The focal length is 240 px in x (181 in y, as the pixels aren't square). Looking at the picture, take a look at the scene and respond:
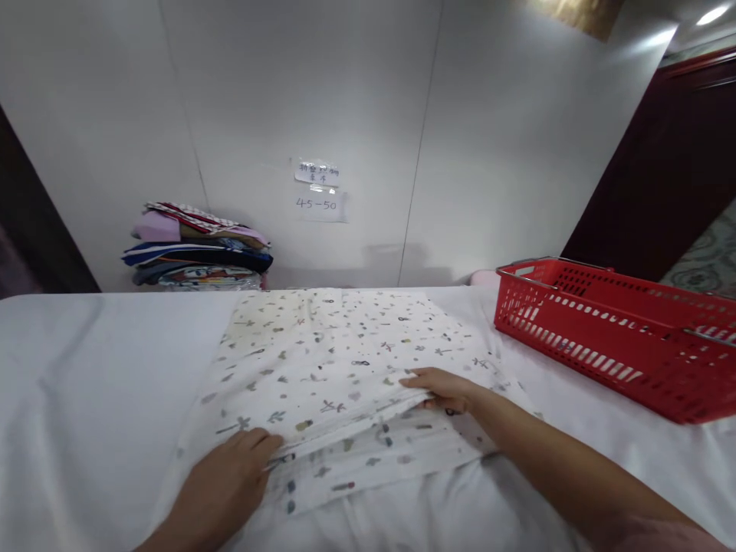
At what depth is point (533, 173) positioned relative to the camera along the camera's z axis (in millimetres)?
1447

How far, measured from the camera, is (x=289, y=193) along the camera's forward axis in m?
1.150

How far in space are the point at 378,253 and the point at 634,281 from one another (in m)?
1.116

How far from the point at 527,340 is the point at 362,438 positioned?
1.642 ft

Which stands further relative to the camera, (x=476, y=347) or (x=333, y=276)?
(x=333, y=276)

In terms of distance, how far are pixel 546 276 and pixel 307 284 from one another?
1157mm

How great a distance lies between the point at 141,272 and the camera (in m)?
0.903

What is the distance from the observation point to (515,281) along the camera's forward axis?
56.8 centimetres

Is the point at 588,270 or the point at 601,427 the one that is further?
the point at 588,270

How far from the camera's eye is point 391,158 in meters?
1.224

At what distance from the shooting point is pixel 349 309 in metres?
0.728

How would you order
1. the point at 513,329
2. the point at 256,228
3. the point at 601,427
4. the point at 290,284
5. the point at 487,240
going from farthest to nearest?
the point at 487,240 → the point at 290,284 → the point at 256,228 → the point at 513,329 → the point at 601,427

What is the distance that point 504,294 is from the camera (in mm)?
610

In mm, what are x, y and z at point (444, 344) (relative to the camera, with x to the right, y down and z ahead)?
(194, 229, 591)

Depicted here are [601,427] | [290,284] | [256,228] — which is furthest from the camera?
[290,284]

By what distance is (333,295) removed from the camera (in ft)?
2.634

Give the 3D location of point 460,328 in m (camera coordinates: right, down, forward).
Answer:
(0.261, 0.198, 0.661)

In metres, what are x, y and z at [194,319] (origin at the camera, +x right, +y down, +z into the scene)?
(-0.450, 0.148, 0.636)

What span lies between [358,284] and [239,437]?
1.275m

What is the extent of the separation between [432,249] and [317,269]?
0.761 m

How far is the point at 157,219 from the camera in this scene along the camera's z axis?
880mm

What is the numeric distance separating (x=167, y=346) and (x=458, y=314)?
742 millimetres

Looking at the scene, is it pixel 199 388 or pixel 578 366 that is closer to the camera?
pixel 199 388
